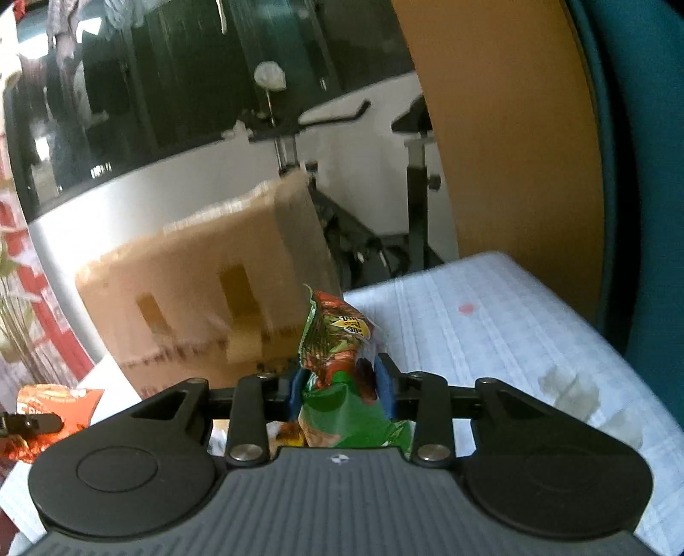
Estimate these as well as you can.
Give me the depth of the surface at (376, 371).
approximately 12.1 cm
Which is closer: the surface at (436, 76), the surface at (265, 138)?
the surface at (436, 76)
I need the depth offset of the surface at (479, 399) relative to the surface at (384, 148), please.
approximately -114.8 cm
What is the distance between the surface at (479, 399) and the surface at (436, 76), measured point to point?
approximately 57.0 cm
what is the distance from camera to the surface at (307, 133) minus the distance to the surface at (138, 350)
approximately 108.1 cm
